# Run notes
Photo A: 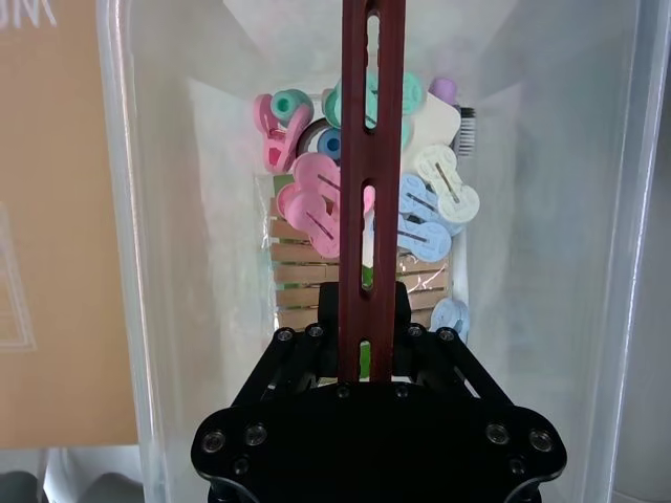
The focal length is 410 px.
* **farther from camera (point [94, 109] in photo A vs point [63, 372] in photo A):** Point [63, 372] in photo A
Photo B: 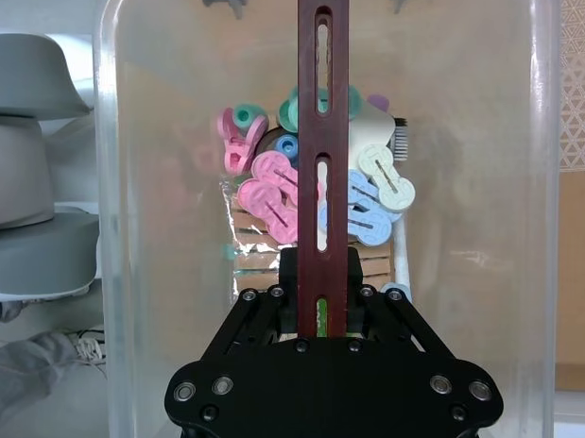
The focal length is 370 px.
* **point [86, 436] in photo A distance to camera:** 49.5 centimeters
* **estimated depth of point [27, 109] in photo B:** 41.6 centimeters
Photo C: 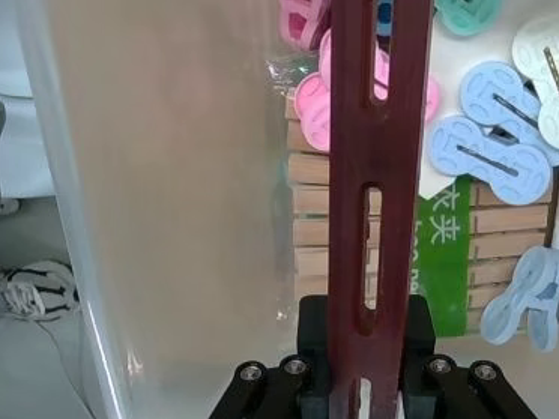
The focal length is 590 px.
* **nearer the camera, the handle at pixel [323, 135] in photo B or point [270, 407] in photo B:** Point [270, 407] in photo B
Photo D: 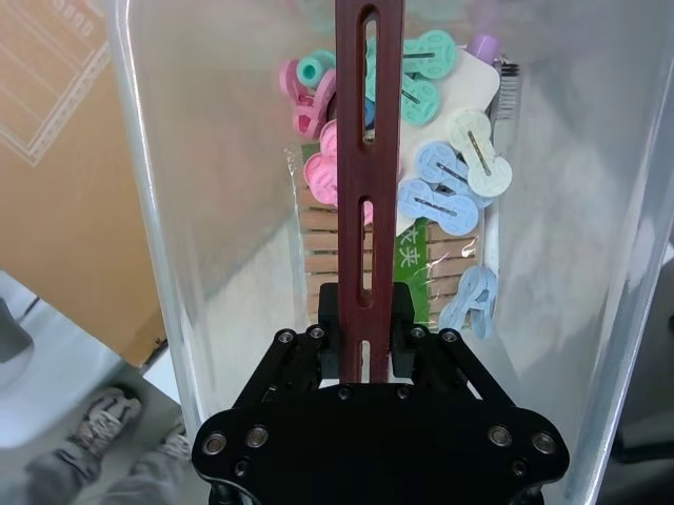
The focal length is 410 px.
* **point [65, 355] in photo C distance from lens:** 121.4 centimeters
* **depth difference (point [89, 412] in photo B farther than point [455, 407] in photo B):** 106.7 centimeters
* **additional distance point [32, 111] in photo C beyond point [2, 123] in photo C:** 11.8 centimeters
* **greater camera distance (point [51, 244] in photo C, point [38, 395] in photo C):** Point [38, 395] in photo C
